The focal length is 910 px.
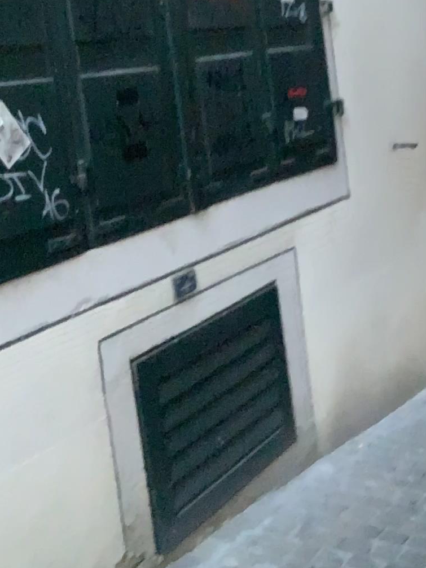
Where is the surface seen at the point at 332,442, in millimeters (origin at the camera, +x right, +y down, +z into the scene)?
(501, 657, 3880)

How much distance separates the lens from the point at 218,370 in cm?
322

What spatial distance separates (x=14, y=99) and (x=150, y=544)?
1421mm

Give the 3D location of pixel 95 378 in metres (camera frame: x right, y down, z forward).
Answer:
(-0.34, 0.27, 2.68)

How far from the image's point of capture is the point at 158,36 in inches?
112

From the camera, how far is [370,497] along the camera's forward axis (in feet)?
11.1

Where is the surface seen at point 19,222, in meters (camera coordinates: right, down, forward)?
(-0.51, -0.16, 2.39)

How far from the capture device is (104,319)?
269 centimetres

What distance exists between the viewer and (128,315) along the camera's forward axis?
9.16ft

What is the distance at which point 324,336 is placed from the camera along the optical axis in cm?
381

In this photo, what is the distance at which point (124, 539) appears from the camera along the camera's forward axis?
2796 millimetres

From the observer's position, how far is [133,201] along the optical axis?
2.78m

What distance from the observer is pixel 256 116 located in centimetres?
335

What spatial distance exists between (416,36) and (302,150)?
1345mm
